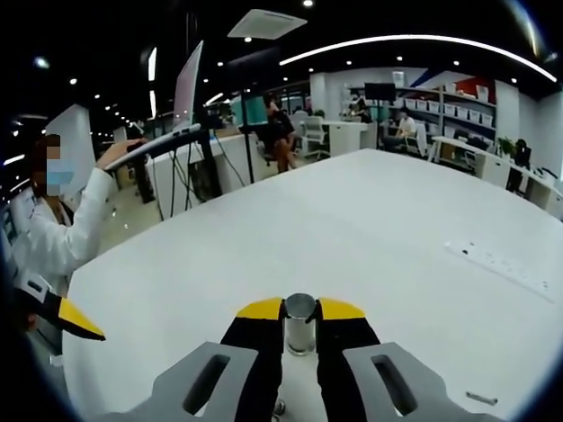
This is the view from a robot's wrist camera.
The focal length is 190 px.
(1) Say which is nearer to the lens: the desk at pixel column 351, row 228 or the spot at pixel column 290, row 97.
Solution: The desk at pixel column 351, row 228
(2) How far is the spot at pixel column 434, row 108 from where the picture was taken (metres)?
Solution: Roughly 2.91 m
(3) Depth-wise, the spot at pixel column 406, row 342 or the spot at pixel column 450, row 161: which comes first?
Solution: The spot at pixel column 406, row 342
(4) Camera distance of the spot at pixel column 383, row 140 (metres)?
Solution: Roughly 3.43 m
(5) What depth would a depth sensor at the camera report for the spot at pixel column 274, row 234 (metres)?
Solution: Roughly 0.29 m
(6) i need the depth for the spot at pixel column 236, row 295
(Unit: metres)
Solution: Roughly 0.19 m
